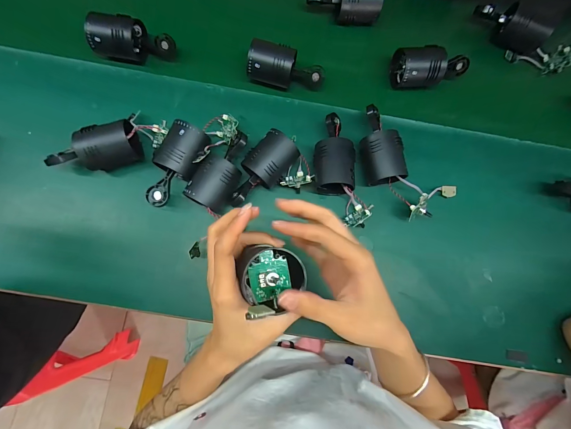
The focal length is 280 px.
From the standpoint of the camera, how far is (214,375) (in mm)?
263

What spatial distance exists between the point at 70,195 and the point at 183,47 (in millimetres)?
476

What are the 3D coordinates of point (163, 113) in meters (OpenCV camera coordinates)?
(-0.188, -0.155, 0.430)

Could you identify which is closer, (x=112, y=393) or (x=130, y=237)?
(x=130, y=237)

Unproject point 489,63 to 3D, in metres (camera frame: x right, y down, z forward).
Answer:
(0.409, -0.301, 0.559)

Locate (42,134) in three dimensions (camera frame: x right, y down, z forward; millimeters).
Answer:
(-356, -117, 409)

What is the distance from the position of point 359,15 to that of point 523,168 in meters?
0.368

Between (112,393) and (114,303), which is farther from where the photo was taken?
(112,393)

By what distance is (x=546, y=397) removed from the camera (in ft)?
1.670

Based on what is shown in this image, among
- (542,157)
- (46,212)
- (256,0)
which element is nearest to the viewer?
(46,212)

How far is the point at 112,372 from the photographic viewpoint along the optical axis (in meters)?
1.050

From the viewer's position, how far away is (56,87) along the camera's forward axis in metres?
0.423

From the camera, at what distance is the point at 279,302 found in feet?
0.688

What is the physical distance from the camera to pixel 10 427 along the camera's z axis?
99.9 cm

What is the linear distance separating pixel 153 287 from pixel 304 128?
32.7 centimetres

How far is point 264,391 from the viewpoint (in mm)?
289

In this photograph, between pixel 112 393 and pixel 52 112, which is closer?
pixel 52 112

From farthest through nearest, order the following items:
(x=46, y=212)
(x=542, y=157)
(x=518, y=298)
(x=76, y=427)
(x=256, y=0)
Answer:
(x=76, y=427) > (x=256, y=0) > (x=518, y=298) > (x=542, y=157) > (x=46, y=212)

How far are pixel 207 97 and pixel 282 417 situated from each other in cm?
42.4

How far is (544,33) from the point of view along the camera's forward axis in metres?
0.458

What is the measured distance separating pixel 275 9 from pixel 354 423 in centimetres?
81.2

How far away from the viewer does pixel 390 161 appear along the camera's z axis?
15.00 inches

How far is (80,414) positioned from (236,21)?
139.7 centimetres
